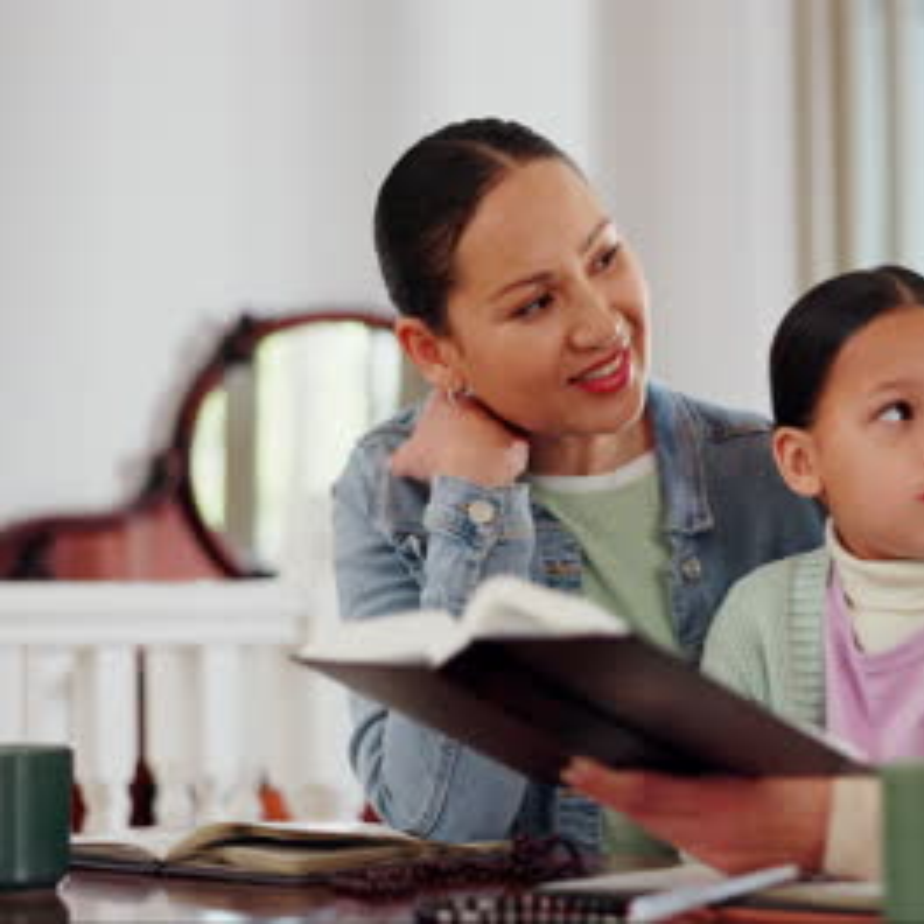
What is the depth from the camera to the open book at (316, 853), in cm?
240.5
